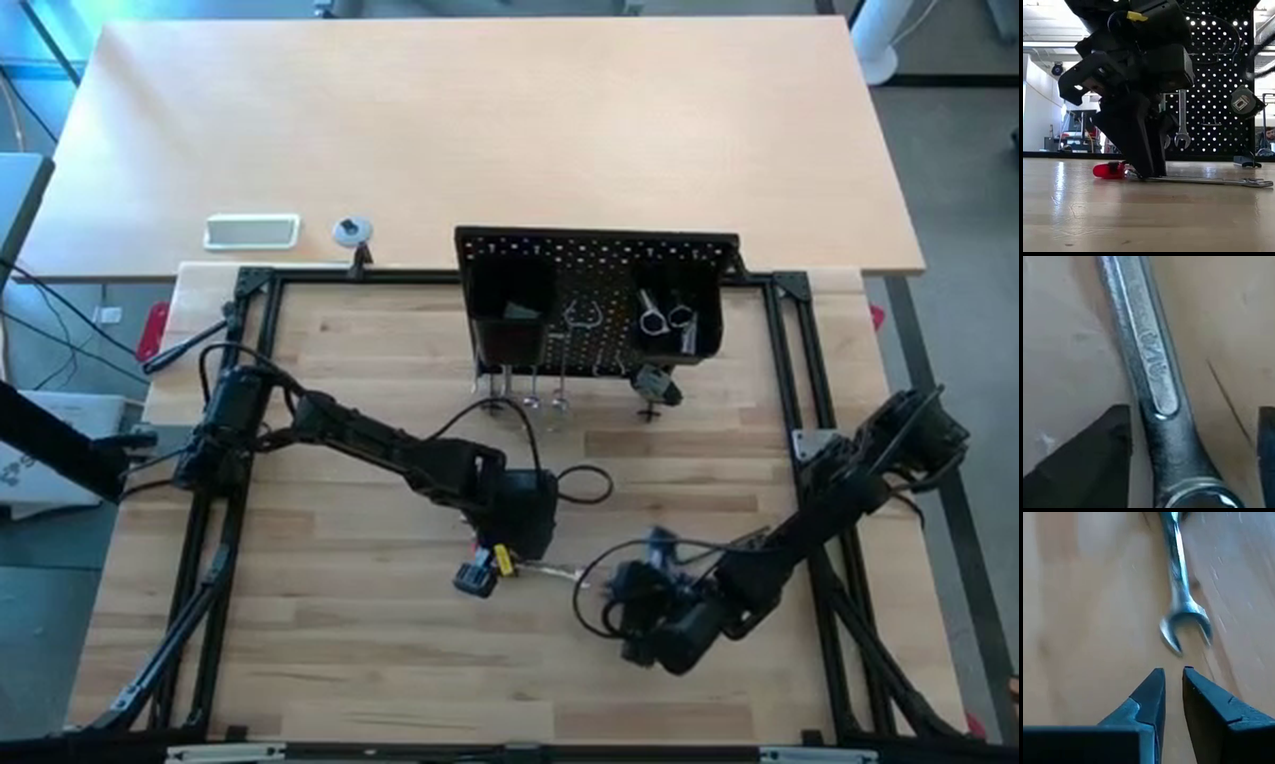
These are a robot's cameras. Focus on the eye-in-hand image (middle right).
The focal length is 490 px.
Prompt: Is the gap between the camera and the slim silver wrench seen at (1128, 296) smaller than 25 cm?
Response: Yes

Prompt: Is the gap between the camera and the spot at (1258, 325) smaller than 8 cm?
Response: No

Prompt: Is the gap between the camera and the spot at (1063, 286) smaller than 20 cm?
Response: Yes

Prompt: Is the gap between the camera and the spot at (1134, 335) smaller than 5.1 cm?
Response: No

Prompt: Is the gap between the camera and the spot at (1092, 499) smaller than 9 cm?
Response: Yes

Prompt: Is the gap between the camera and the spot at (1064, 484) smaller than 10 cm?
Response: Yes

